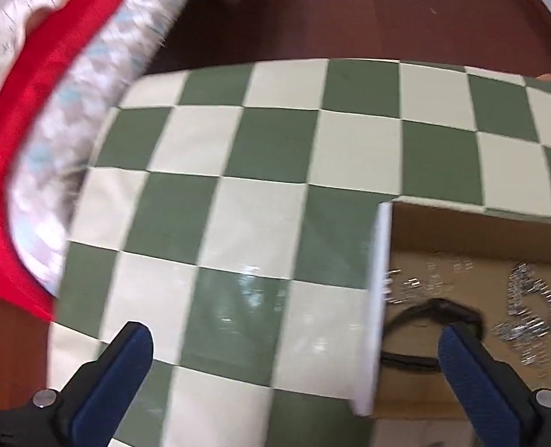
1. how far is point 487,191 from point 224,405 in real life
0.277 m.
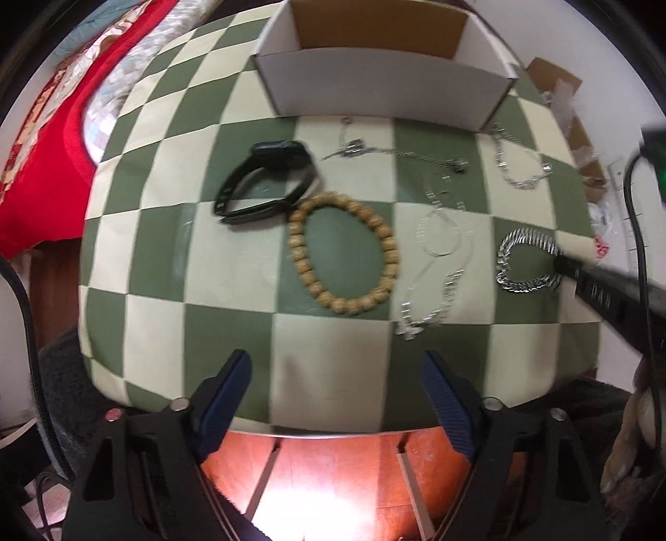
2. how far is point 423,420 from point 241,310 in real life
0.152 m.
